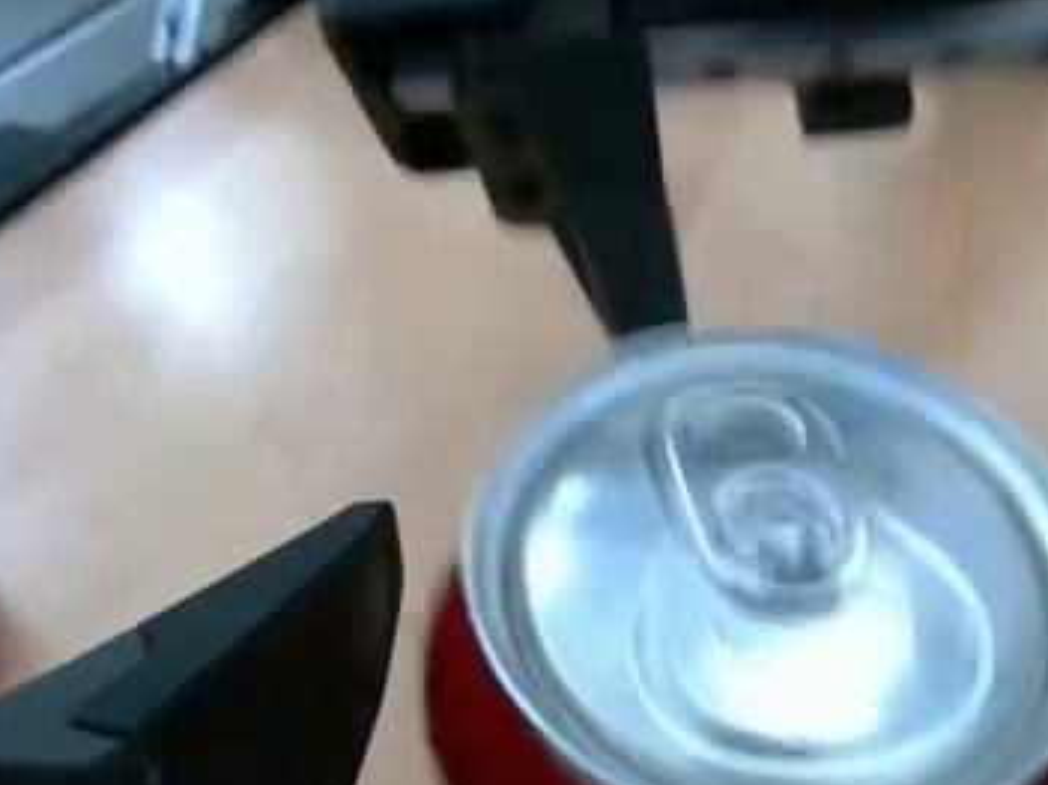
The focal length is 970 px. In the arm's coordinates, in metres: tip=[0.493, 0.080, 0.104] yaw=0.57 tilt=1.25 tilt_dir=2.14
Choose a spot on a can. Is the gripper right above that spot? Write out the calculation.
Can: pixel (768, 640)
Going straight down, the gripper lands at: (724, 548)
Error right in the picture: about 0.001 m
Error up in the picture: about -0.024 m
Picture right, in the arm's axes = (cos(yaw), sin(yaw)) = (cos(0.57), sin(0.57)) = (0.842, 0.540)
Picture up, in the arm's axes = (-sin(yaw), cos(yaw)) = (-0.540, 0.842)
Move = error right * picture right + error up * picture up = 0.001 * (0.842, 0.540) + (-0.024) * (-0.540, 0.842) = (0.014, -0.020) m
Target = tip + move = (0.493, 0.080) + (0.014, -0.020) = (0.507, 0.060) m
Length of the move = sqrt(0.014^2 + (-0.020)^2) = 0.024 m
Lined up (within 0.02 m)? 0.024 >= 0.02, so no
